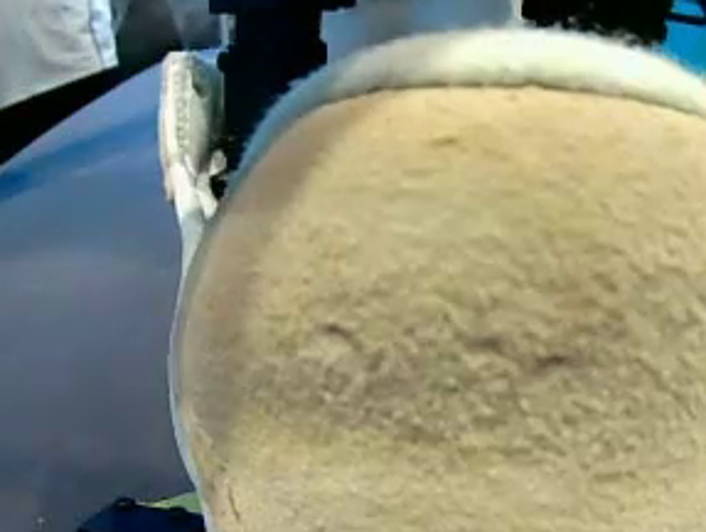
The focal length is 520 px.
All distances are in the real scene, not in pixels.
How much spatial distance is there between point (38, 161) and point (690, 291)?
0.55 metres

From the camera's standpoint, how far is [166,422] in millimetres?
162

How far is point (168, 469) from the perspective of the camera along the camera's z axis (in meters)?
0.15

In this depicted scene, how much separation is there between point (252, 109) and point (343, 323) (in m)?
0.08

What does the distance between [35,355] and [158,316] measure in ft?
0.21

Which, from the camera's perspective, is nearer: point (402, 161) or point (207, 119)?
point (402, 161)

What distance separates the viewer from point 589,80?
0.145 ft

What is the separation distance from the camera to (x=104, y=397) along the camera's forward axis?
174 mm

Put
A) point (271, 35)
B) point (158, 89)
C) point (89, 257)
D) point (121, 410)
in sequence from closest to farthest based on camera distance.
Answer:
point (271, 35), point (121, 410), point (89, 257), point (158, 89)

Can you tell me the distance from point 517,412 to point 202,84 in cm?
11.0

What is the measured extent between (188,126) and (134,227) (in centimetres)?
19.4

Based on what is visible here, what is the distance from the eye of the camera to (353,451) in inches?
2.01

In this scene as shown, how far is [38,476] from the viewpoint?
14.4 cm

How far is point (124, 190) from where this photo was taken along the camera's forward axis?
342mm

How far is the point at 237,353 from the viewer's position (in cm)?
5.5

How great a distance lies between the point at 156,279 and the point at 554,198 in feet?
0.74

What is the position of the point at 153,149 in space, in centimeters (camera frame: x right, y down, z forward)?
(-17.2, -9.8, 41.1)

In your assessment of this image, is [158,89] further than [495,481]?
Yes

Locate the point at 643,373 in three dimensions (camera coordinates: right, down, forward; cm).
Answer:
(2.8, 1.1, 4.4)

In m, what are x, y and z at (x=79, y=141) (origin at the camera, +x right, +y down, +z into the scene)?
(-0.291, -0.129, 0.479)

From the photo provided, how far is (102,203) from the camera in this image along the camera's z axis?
0.33 metres

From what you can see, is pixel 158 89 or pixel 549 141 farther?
pixel 158 89

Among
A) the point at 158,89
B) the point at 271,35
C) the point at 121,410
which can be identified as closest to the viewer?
the point at 271,35
